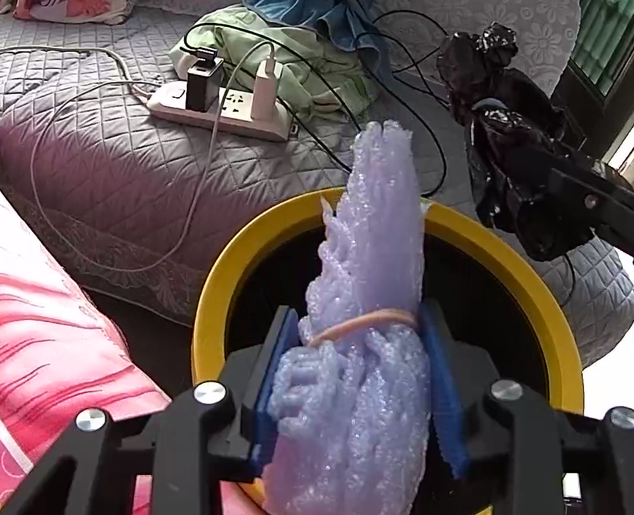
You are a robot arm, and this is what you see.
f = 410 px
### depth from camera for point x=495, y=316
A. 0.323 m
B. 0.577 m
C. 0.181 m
A. 0.323 m

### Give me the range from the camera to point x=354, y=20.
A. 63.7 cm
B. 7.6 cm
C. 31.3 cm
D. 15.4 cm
A. 63.7 cm

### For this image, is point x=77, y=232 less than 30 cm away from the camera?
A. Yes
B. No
B. No

